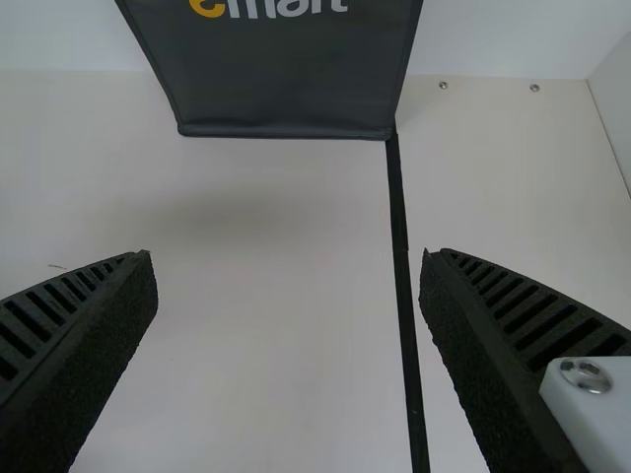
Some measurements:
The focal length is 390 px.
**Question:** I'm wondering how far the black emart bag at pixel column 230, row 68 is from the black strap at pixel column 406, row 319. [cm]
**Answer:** 34.8

